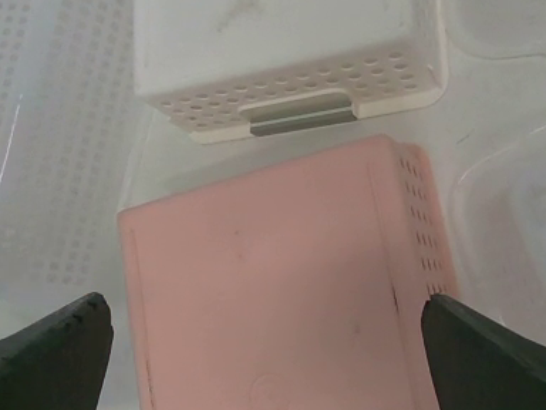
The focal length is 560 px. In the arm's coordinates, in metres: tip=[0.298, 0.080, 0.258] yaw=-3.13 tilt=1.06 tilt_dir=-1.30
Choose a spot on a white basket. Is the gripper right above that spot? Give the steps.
White basket: at (3, 128)
Going straight down, the gripper lands at: (394, 305)
Gap right in the picture ≈ -0.295 m
Gap up in the picture ≈ 0.134 m
Picture right, in the arm's axes = (cos(yaw), sin(yaw)) = (cos(-3.13), sin(-3.13)) = (-1.000, -0.012)
Picture up, in the arm's axes = (-sin(yaw), cos(yaw)) = (0.012, -1.000)
Move = gap right * picture right + gap up * picture up = -0.295 * (-1.000, -0.012) + 0.134 * (0.012, -1.000) = (0.297, -0.130) m
New position = tip + move = (0.298, 0.080) + (0.297, -0.130) = (0.595, -0.050) m
Distance to move = sqrt(0.297^2 + (-0.130)^2) = 0.324 m
Lined up (within 0.02 m)? 0.324 >= 0.02, so no
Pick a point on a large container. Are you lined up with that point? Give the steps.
Large container: at (280, 279)
Going straight down, the gripper lands at: (394, 305)
Gap right in the picture ≈ -0.065 m
Gap up in the picture ≈ 0.015 m
Picture right, in the arm's axes = (cos(yaw), sin(yaw)) = (cos(-3.13), sin(-3.13)) = (-1.000, -0.012)
Picture up, in the arm's axes = (-sin(yaw), cos(yaw)) = (0.012, -1.000)
Move = gap right * picture right + gap up * picture up = -0.065 * (-1.000, -0.012) + 0.015 * (0.012, -1.000) = (0.065, -0.014) m
New position = tip + move = (0.298, 0.080) + (0.065, -0.014) = (0.363, 0.066) m
Distance to move = sqrt(0.065^2 + (-0.014)^2) = 0.066 m
Lined up (within 0.02 m)? 0.066 >= 0.02, so no
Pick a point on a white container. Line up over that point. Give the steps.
White container: at (287, 12)
Going straight down, the gripper lands at: (394, 305)
Gap right in the picture ≈ -0.058 m
Gap up in the picture ≈ 0.175 m
Picture right, in the arm's axes = (cos(yaw), sin(yaw)) = (cos(-3.13), sin(-3.13)) = (-1.000, -0.012)
Picture up, in the arm's axes = (-sin(yaw), cos(yaw)) = (0.012, -1.000)
Move = gap right * picture right + gap up * picture up = -0.058 * (-1.000, -0.012) + 0.175 * (0.012, -1.000) = (0.060, -0.174) m
New position = tip + move = (0.298, 0.080) + (0.060, -0.174) = (0.358, -0.094) m
Distance to move = sqrt(0.060^2 + (-0.174)^2) = 0.184 m
Lined up already (within 0.02 m)? 0.184 >= 0.02, so no
